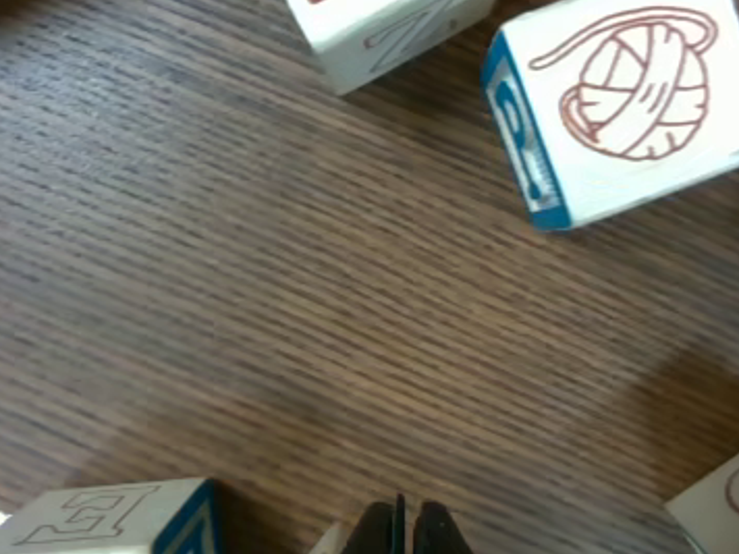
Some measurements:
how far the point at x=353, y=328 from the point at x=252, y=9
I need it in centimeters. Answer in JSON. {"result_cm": 5.9}
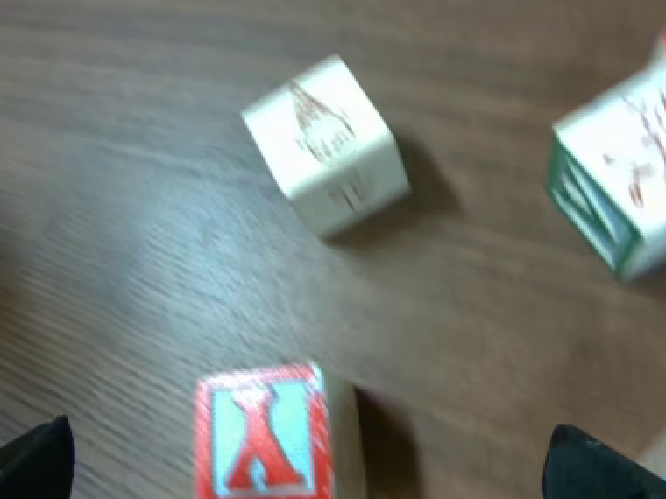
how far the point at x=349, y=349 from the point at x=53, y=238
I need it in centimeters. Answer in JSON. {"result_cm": 11.3}
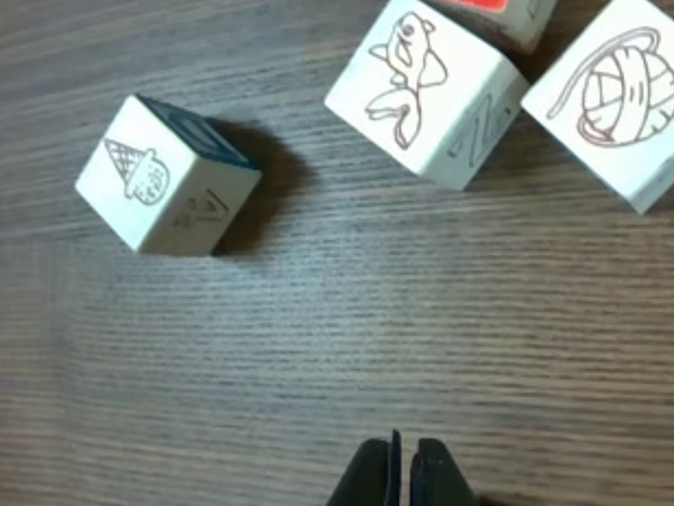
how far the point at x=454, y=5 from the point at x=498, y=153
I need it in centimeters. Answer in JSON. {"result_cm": 3.8}
